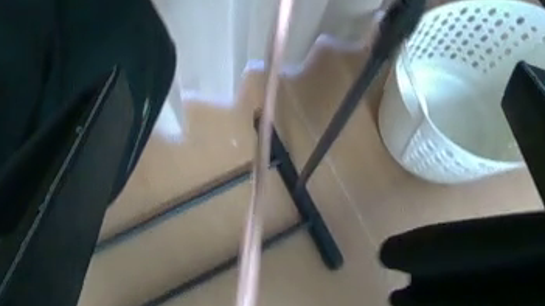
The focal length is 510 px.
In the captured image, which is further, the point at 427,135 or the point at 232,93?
the point at 232,93

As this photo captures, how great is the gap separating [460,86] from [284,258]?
26.15 inches

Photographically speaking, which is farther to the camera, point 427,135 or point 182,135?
point 182,135

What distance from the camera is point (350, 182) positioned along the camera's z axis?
4.250 feet

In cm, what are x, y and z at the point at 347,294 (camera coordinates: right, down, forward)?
(17.3, 32.6, 120.7)

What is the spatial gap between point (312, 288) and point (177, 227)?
1.143 feet

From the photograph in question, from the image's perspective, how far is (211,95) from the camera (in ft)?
4.357

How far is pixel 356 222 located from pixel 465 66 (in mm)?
510

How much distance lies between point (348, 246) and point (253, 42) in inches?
21.38

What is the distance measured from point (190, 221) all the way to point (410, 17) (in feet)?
2.834

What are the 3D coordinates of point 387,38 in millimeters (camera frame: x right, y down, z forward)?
(127, -128, 549)

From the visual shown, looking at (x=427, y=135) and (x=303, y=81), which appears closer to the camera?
(x=427, y=135)

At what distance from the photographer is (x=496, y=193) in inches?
51.19

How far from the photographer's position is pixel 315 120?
1.345 m

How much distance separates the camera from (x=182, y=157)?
1.288 metres

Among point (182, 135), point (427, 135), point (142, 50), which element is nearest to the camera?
point (142, 50)

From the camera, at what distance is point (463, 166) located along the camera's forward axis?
41.71 inches

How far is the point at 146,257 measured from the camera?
1.204 m

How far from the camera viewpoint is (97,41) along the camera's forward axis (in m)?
0.428

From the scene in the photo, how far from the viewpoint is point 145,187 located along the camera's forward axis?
1255 mm

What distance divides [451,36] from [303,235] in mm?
604

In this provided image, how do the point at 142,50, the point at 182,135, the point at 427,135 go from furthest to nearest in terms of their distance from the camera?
1. the point at 182,135
2. the point at 427,135
3. the point at 142,50

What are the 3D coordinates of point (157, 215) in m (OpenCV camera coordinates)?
(-0.274, 0.145, 1.231)
